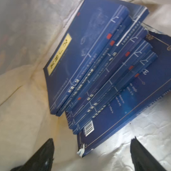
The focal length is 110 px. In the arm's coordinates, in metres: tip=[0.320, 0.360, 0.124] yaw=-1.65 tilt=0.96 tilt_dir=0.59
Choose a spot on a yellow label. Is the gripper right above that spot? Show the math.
Yellow label: pixel (60, 54)
Where the gripper would land: (130, 133)
Gap right in the picture ≈ -0.123 m
Gap up in the picture ≈ 0.141 m
Picture right, in the arm's axes = (cos(yaw), sin(yaw)) = (cos(-1.65), sin(-1.65)) = (-0.079, -0.997)
Picture up, in the arm's axes = (-sin(yaw), cos(yaw)) = (0.997, -0.079)
Move = gap right × picture right + gap up × picture up = -0.123 × (-0.079, -0.997) + 0.141 × (0.997, -0.079) = (0.150, 0.111) m
New position = tip + move = (0.320, 0.360) + (0.150, 0.111) = (0.470, 0.471) m
Distance to move = √(0.150² + 0.111²) = 0.187 m
Lined up (within 0.02 m)? 0.187 ≥ 0.02, so no
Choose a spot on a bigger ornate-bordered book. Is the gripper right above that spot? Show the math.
Bigger ornate-bordered book: pixel (163, 85)
Where the gripper would land: (130, 133)
Gap right in the picture ≈ 0.048 m
Gap up in the picture ≈ 0.059 m
Picture right, in the arm's axes = (cos(yaw), sin(yaw)) = (cos(-1.65), sin(-1.65)) = (-0.079, -0.997)
Picture up, in the arm's axes = (-sin(yaw), cos(yaw)) = (0.997, -0.079)
Move = gap right × picture right + gap up × picture up = 0.048 × (-0.079, -0.997) + 0.059 × (0.997, -0.079) = (0.055, -0.053) m
New position = tip + move = (0.320, 0.360) + (0.055, -0.053) = (0.375, 0.307) m
Distance to move = √(0.055² + (-0.053)²) = 0.076 m
Lined up (within 0.02 m)? 0.076 ≥ 0.02, so no
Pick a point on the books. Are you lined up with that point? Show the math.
Books: pixel (100, 67)
Where the gripper would land: (130, 133)
Gap right in the picture ≈ -0.026 m
Gap up in the picture ≈ 0.092 m
Picture right, in the arm's axes = (cos(yaw), sin(yaw)) = (cos(-1.65), sin(-1.65)) = (-0.079, -0.997)
Picture up, in the arm's axes = (-sin(yaw), cos(yaw)) = (0.997, -0.079)
Move = gap right × picture right + gap up × picture up = -0.026 × (-0.079, -0.997) + 0.092 × (0.997, -0.079) = (0.094, 0.019) m
New position = tip + move = (0.320, 0.360) + (0.094, 0.019) = (0.414, 0.379) m
Distance to move = √(0.094² + 0.019²) = 0.096 m
Lined up (within 0.02 m)? 0.096 ≥ 0.02, so no
